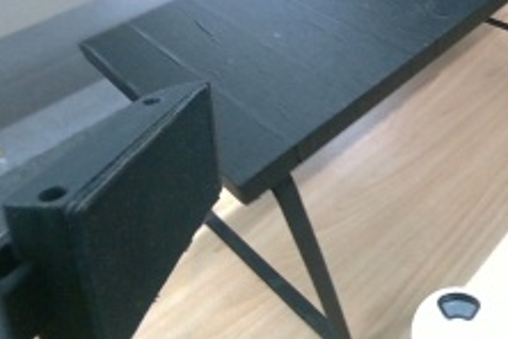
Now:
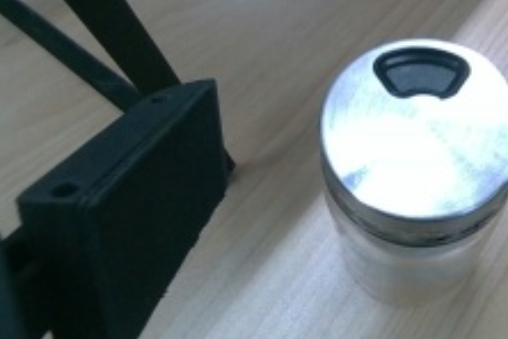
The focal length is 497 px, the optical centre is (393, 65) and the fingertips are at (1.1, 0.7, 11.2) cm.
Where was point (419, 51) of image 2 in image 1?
[459, 294]
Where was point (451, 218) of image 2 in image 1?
out of view
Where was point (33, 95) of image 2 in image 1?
[231, 286]
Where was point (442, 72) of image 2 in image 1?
[469, 306]
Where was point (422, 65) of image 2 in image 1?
[460, 301]
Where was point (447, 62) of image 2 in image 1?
[472, 301]
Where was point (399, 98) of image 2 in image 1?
[448, 320]
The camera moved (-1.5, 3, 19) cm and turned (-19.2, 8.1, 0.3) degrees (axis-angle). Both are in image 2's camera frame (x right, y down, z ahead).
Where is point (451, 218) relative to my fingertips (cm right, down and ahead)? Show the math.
Match in image 1: out of view, so can't triangulate
Depth by eye: about 13.1 cm
Right of the camera = (x - centre x) * depth / focal length = (451 - 393) * 13.1 / 497 = 1.5 cm
Down from the camera = (y - centre y) * depth / focal length = (218 - 65) * 13.1 / 497 = 4.0 cm
Offset = (right, down, depth) - fingertips = (1.5, 4.0, 13.1) - (1.1, 0.7, 11.2) = (0.4, 3.3, 1.9) cm
Between the fingers? no
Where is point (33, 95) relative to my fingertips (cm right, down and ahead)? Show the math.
Match in image 1: (231, 286)
Lens distortion: small
Corrected for the turn = (231, 286) rotated by (19.2, -8.1, -0.3) degrees = (167, 114)
Disparity in x = 167 - 33 = 134 px
Pixels from centre = 167 - 393 = -226 px
Depth = (focal length * move right - pixels from centre * move ahead) / disparity = (497 * (-1.5) - (-226) * 19) / 134 = (-745.5 - (-4294)) / 134 = 3548.5 / 134 = 26.5 cm
Right of the camera: about -19.4 cm
Down from the camera: about 1.6 cm
Offset = (right, down, depth) - fingertips = (-19.4, 1.6, 26.5) - (1.1, 0.7, 11.2) = (-20.5, 0.9, 15.3) cm
Between the fingers? no
